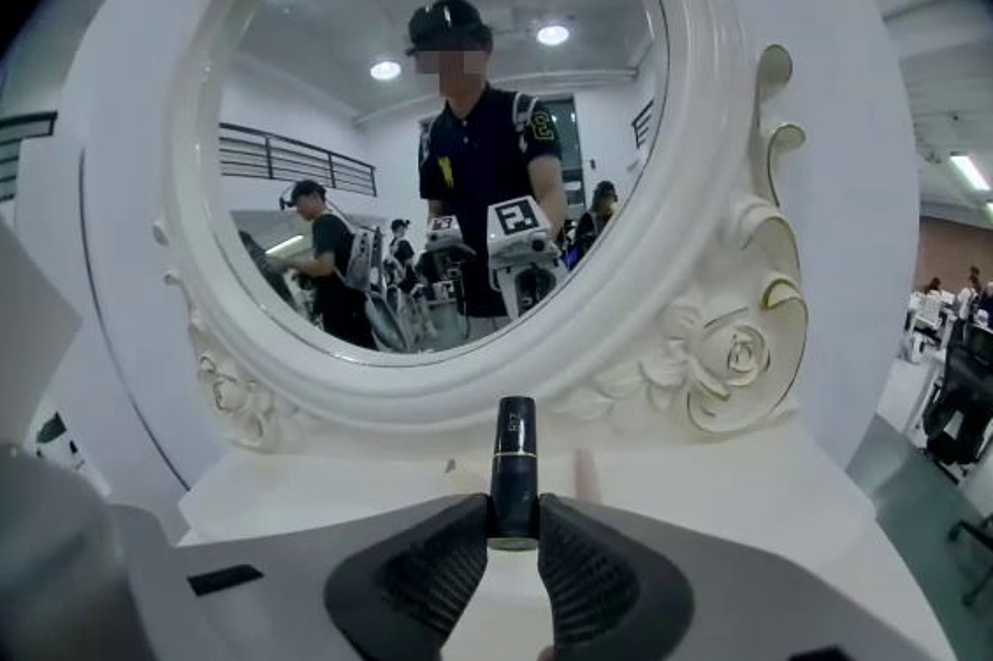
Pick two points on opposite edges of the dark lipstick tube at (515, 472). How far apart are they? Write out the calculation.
Actual size: about 2.0 cm
Edges: (492, 472), (536, 472)
Size in the image = 536 - 492 = 44 px
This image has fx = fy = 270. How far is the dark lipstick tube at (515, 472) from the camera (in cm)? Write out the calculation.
Distance from the camera = focal length * actual size / size in the image = 270 * 2.0 / 44 = 12.3 cm
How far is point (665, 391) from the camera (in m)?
0.20
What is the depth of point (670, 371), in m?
0.19
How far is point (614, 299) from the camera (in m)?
0.16
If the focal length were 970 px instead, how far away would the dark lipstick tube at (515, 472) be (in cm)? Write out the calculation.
Distance from the camera = focal length * actual size / size in the image = 970 * 2.0 / 44 = 44.1 cm
